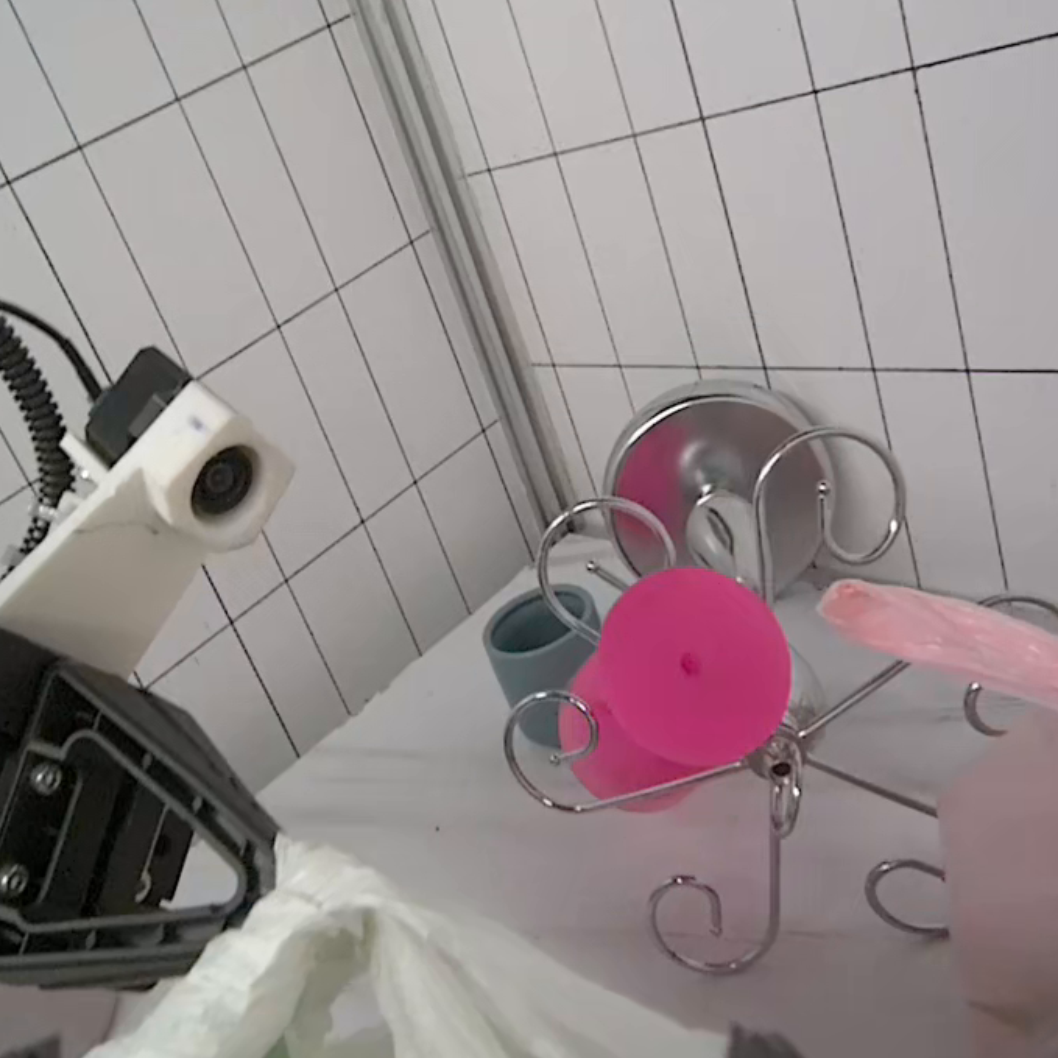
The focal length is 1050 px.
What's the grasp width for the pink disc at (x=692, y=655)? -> 7.7 centimeters
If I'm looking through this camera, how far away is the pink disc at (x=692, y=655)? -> 42.7 centimeters
